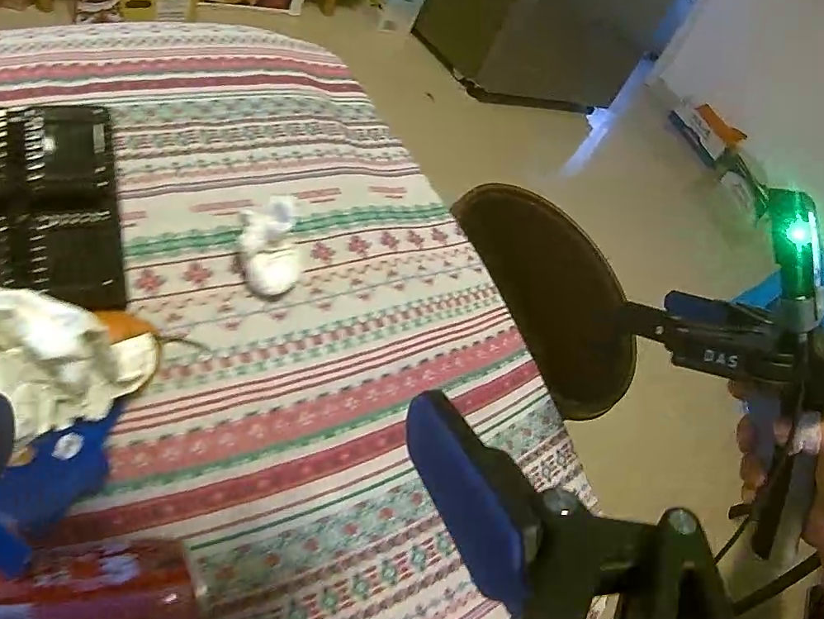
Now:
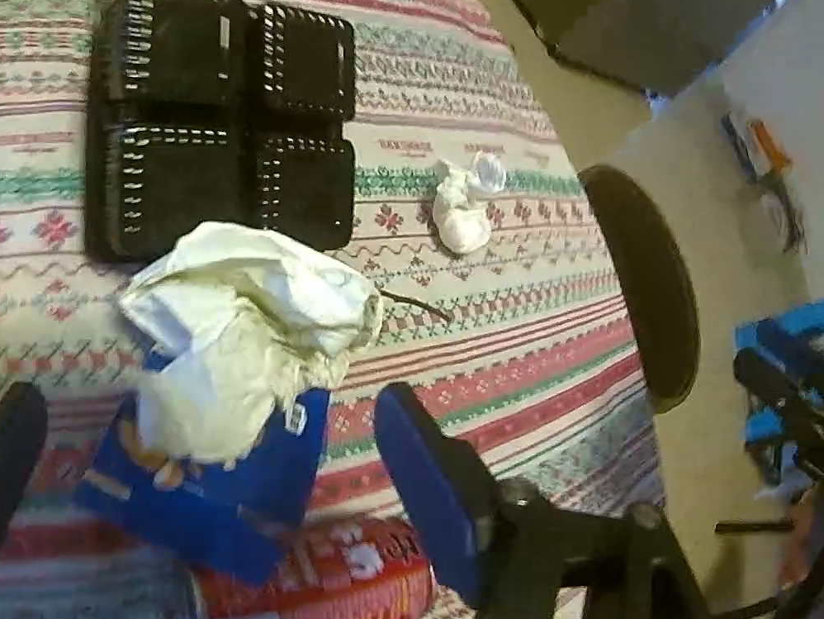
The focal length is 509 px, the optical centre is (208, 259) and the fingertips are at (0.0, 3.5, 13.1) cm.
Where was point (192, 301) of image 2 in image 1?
out of view
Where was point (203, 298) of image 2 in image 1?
out of view
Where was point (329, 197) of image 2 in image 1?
[85, 260]
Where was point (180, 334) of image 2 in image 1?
out of view
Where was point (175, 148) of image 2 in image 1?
out of view
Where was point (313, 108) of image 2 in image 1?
[70, 188]
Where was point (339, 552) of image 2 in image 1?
[98, 560]
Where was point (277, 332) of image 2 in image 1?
[39, 373]
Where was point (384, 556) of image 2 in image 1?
[140, 566]
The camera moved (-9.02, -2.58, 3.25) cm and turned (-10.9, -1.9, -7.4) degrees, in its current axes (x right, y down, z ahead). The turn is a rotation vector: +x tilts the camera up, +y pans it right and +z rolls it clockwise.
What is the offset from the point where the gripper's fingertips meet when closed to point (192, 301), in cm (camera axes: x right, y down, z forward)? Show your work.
In image 1: out of view, so can't triangulate
Depth by eye ≈ 15.6 cm
Right of the camera = (x - centre x) · depth / focal length = (192 - 208) · 15.6 / 509 = -0.5 cm
Down from the camera = (y - centre y) · depth / focal length = (301 - 259) · 15.6 / 509 = 1.3 cm
Offset = (right, down, depth) - fingertips = (-0.5, 1.3, 15.6) - (0.0, 3.5, 13.1) = (-0.5, -2.2, 2.5) cm
Between the fingers? no
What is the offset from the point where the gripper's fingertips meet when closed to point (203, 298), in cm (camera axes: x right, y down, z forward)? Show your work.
In image 1: out of view, so can't triangulate
Depth by eye ≈ 15.6 cm
Right of the camera = (x - centre x) · depth / focal length = (203 - 208) · 15.6 / 509 = -0.2 cm
Down from the camera = (y - centre y) · depth / focal length = (298 - 259) · 15.6 / 509 = 1.2 cm
Offset = (right, down, depth) - fingertips = (-0.2, 1.2, 15.6) - (0.0, 3.5, 13.1) = (-0.2, -2.3, 2.5) cm
Between the fingers? no
